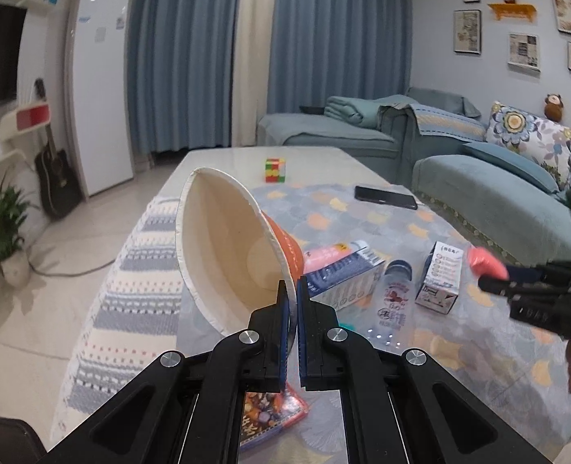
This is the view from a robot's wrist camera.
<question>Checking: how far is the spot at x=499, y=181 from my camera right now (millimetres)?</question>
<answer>Approximately 787 mm</answer>
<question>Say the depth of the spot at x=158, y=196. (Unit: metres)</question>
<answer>Approximately 0.602 m</answer>
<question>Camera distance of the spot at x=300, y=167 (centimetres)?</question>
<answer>Approximately 82.6 cm</answer>
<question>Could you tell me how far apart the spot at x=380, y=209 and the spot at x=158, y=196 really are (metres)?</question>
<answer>Approximately 0.555 m</answer>
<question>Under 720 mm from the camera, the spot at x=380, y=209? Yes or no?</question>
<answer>Yes</answer>
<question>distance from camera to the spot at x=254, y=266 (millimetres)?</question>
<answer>Approximately 148 mm</answer>
